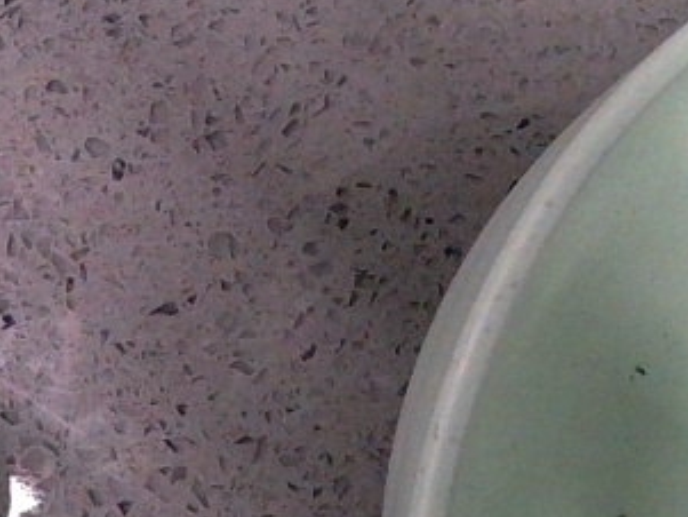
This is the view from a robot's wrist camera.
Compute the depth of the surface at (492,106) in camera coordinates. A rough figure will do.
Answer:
14cm.
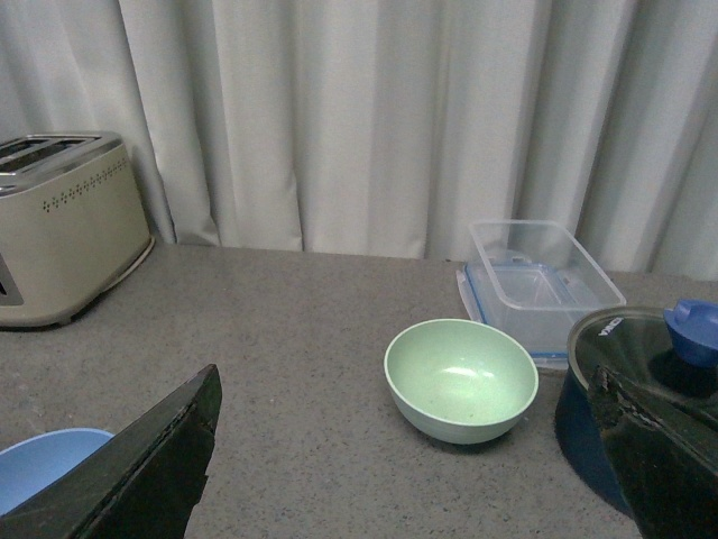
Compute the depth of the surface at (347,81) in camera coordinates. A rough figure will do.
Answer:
56cm.
